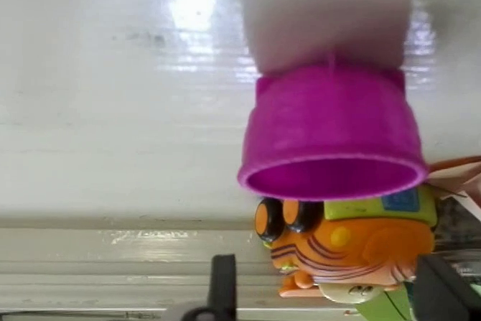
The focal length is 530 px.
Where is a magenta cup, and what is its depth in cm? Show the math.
Location: (333, 125)
Edges: (245, 134), (415, 119)
Span in the image = √((415 - 245)² + (134 - 119)²) = 171 px
True span ≈ 5.0 cm
Depth = focal length × true span / span in the image = 530 × 5.0 / 171 = 15.5 cm
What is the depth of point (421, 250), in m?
0.30
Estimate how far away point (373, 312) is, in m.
0.40
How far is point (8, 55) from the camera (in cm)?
15.7
